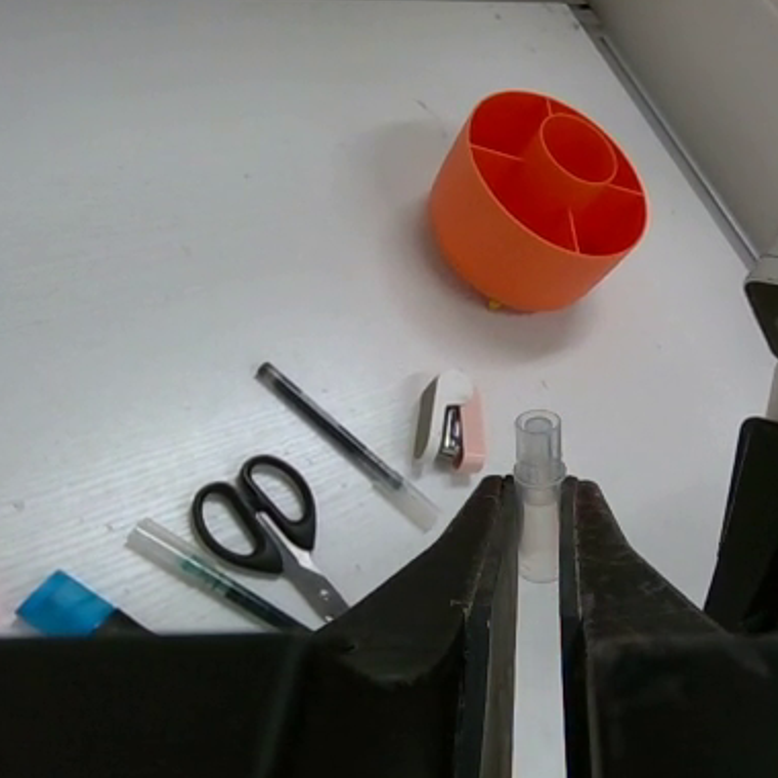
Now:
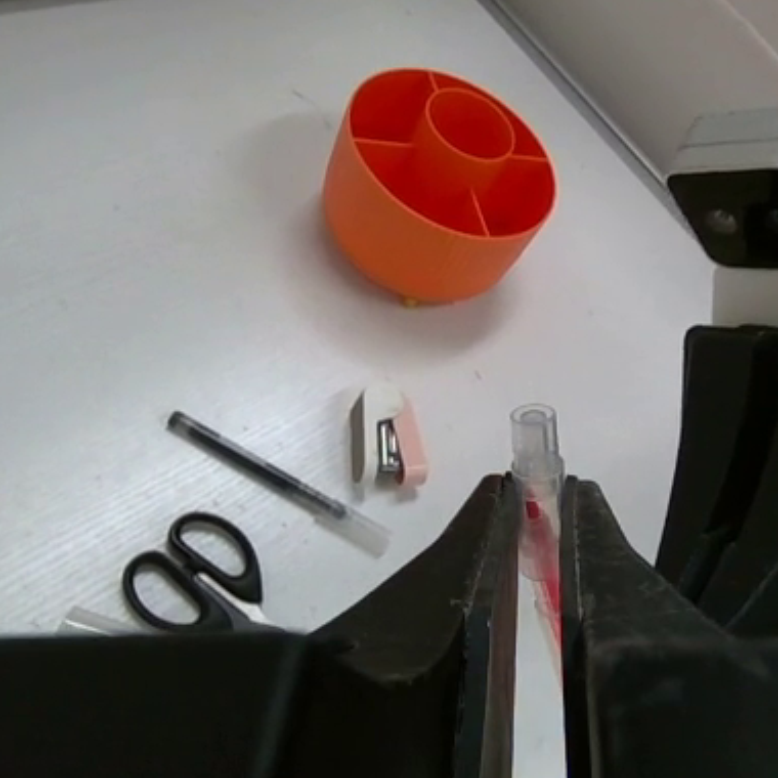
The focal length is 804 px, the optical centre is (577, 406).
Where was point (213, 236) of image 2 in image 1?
[326, 215]
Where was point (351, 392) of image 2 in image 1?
[426, 375]
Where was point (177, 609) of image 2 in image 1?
[236, 539]
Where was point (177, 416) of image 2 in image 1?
[266, 367]
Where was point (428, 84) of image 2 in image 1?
[544, 109]
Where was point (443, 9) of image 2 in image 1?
[564, 51]
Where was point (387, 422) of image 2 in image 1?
[455, 408]
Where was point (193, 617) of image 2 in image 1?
[249, 550]
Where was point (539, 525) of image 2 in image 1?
moved
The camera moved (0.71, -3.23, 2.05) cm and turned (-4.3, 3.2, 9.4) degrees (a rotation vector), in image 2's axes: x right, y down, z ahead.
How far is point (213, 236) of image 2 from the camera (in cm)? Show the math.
Match in image 1: (326, 215)
Lens distortion: small
Without the rotation = (326, 215) rotated by (4.3, -3.2, -9.4) degrees = (236, 195)
Shift in y = 195 − 236 = -41 px
Pixels from centre = 195 − 406 = -211 px
Depth = (focal length × move down − pixels from centre × move ahead) ÷ shift = (804 × (-3.23) − (-211) × 2.05) ÷ (-41) = (-2596.92 − (-432.55)) ÷ (-41) = -2164.37 ÷ (-41) = 52.8 cm
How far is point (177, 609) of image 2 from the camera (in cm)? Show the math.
Match in image 1: (236, 539)
Lens distortion: small
Without the rotation = (236, 539) rotated by (4.3, -3.2, -9.4) degrees = (208, 538)
Shift in y = 538 − 609 = -71 px
Pixels from centre = 538 − 406 = 132 px
Depth = (focal length × move down − pixels from centre × move ahead) ÷ shift = (804 × (-3.23) − 132 × 2.05) ÷ (-71) = (-2596.92 − 270.6) ÷ (-71) = -2867.52 ÷ (-71) = 40.4 cm
